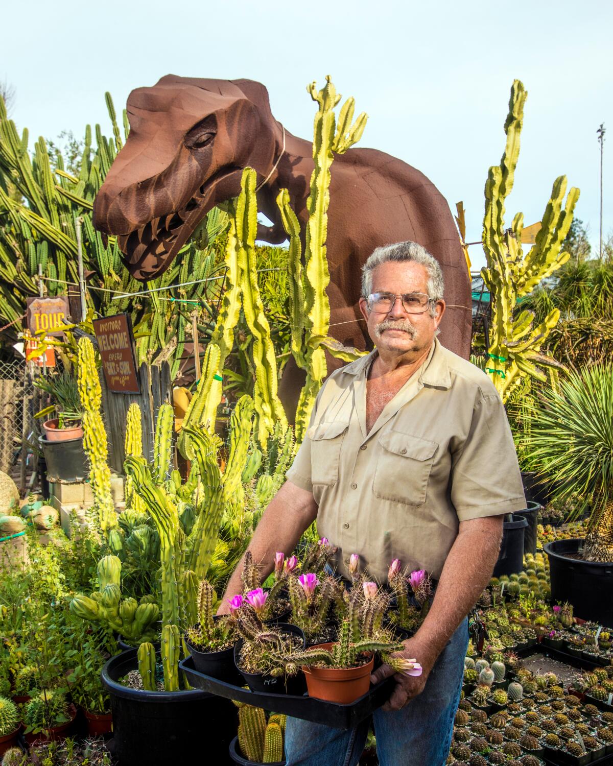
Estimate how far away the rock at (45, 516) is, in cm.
657.0
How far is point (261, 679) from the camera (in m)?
1.467
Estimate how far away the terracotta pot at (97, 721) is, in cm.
276.6
